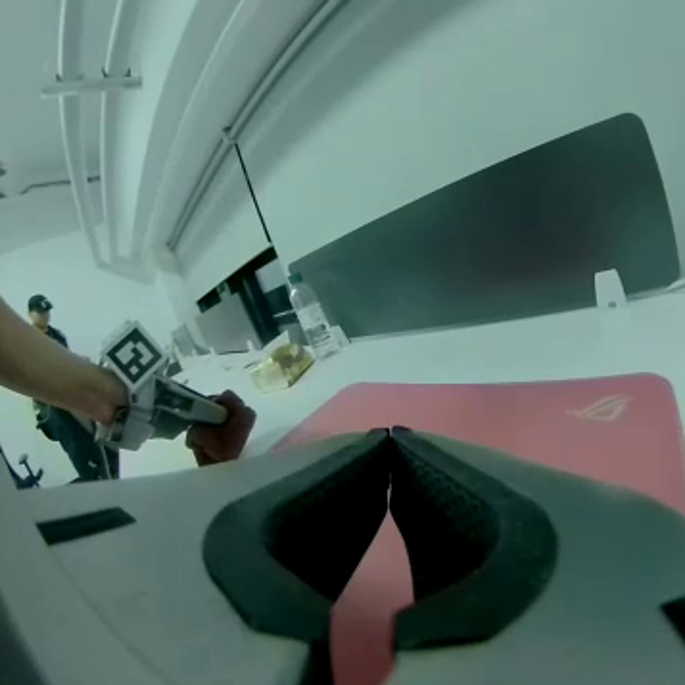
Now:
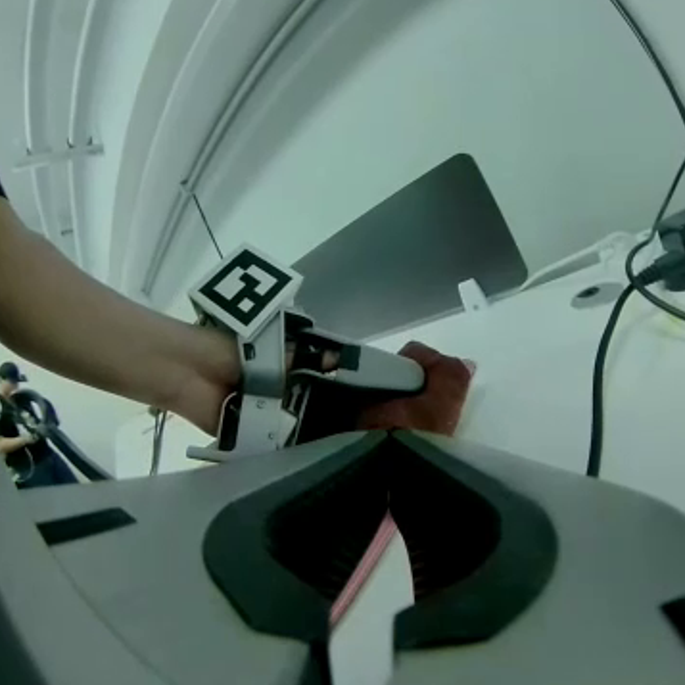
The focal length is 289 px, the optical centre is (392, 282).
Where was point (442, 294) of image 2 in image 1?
[574, 281]
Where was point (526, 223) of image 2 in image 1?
hidden
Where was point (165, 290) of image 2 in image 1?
[194, 245]
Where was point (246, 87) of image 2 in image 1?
[314, 25]
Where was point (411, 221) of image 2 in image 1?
[549, 186]
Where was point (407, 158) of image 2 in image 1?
[509, 120]
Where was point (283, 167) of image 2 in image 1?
[348, 118]
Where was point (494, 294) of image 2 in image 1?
[636, 292]
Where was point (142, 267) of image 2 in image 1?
[171, 218]
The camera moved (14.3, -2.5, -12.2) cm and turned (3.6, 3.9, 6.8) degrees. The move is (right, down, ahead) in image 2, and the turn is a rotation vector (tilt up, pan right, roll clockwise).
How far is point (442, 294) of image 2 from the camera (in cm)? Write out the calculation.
In image 1: (574, 281)
Lens distortion: too large to triangulate
Estimated depth ≈ 53.3 cm
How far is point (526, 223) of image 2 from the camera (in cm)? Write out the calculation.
In image 1: hidden, so can't triangulate
Estimated depth ≈ 66.4 cm
